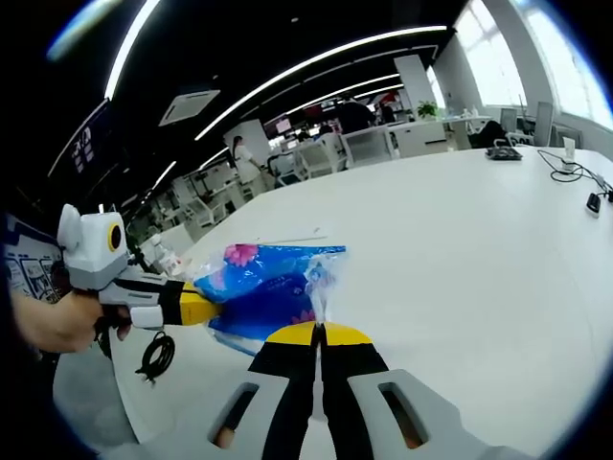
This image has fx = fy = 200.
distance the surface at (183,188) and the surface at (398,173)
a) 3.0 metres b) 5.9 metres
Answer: b) 5.9 metres
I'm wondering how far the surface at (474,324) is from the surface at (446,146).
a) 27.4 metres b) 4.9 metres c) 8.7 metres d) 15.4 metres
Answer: b) 4.9 metres
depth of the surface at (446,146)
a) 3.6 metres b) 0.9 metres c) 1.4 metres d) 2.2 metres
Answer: a) 3.6 metres
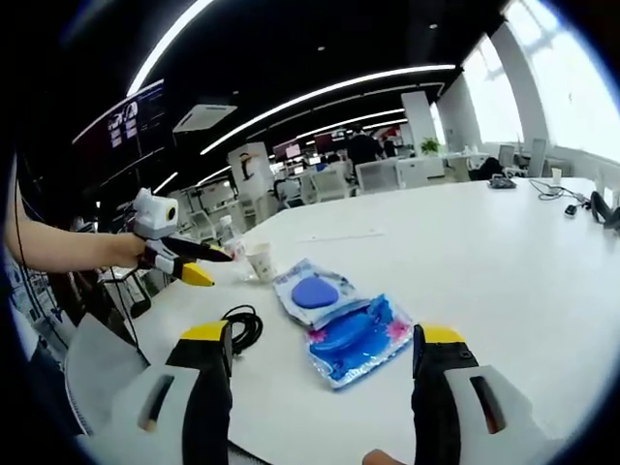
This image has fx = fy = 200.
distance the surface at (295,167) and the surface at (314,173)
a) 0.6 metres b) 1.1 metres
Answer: b) 1.1 metres
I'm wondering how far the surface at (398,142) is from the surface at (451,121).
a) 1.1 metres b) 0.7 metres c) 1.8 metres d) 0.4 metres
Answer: c) 1.8 metres
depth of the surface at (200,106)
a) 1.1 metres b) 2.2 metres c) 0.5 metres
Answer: b) 2.2 metres
